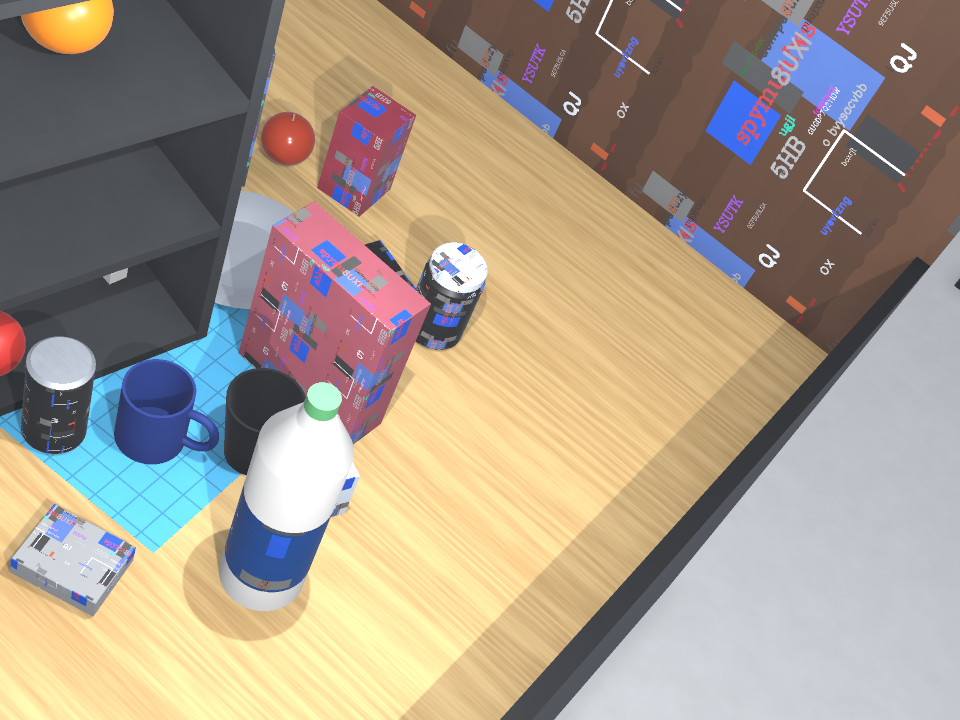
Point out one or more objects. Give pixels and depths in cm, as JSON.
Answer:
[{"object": "cup", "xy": [254, 409], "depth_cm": 149.7}, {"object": "jar", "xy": [450, 293], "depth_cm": 159.4}]

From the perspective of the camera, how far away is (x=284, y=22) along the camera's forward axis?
6.460ft

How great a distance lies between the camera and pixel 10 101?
47.77 inches

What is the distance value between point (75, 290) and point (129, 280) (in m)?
0.063

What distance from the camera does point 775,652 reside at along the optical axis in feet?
7.673

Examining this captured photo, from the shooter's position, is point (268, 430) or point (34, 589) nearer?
point (268, 430)

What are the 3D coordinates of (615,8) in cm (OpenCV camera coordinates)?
(17.7, -46.0, 180.9)

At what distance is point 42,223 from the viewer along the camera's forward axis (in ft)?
4.493

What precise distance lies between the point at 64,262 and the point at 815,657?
1528 mm

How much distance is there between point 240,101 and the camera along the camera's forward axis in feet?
4.265

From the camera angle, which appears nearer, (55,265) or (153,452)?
(55,265)

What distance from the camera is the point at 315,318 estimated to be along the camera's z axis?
145.5 cm

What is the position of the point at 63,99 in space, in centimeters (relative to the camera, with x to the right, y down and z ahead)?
(-37.2, -23.2, 123.4)

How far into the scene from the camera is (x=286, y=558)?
131.7 centimetres

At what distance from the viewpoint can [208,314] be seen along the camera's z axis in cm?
155.2

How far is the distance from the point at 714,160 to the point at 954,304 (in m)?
1.433

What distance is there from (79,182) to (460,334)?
0.485 meters

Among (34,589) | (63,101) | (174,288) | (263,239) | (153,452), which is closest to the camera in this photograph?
(63,101)
